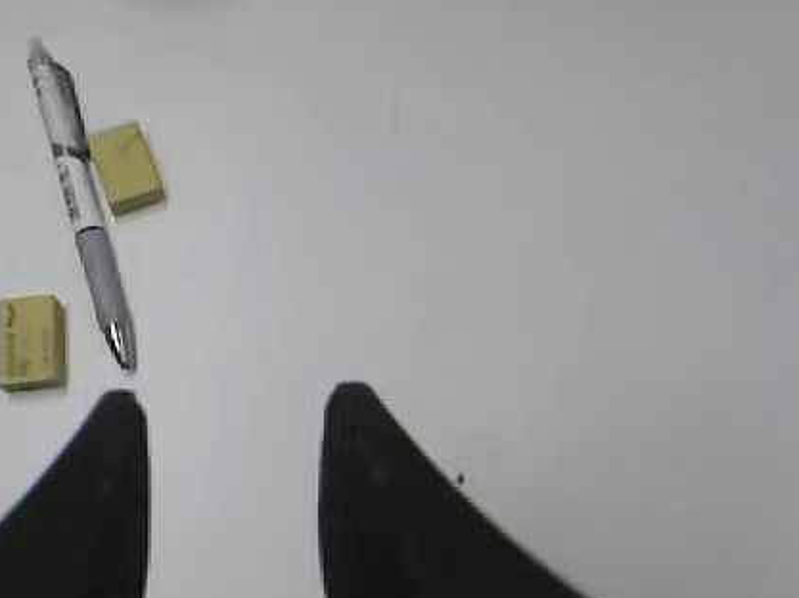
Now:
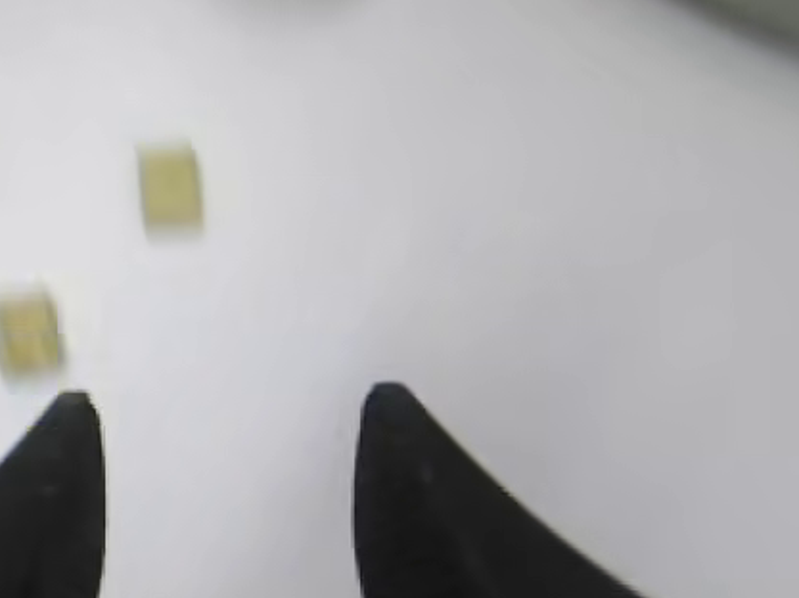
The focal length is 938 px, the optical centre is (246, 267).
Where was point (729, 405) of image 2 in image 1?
[783, 275]
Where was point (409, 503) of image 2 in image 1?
on the gripper
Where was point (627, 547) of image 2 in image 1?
[718, 444]
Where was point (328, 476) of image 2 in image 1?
hidden
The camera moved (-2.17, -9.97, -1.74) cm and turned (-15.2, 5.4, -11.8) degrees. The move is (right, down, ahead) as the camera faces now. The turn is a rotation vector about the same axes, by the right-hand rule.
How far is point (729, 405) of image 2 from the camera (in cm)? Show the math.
Match in image 1: (783, 275)
Lens distortion: small
Without the rotation = (783, 275) rotated by (15.2, -5.4, 11.8) degrees = (692, 128)
Disparity in y = 128 − 405 = -277 px
Pixels from centre = 128 − 267 = -139 px
Depth = (focal length × move down − pixels from centre × move ahead) ÷ disparity = (938 × (-9.97) − (-139) × (-1.74)) ÷ (-277) = (-9351.86 − 241.86) ÷ (-277) = -9593.72 ÷ (-277) = 34.6 cm
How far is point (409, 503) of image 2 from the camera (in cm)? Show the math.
Match in image 1: it moves with the camera, so can't triangulate
Depth ≈ 9.6 cm
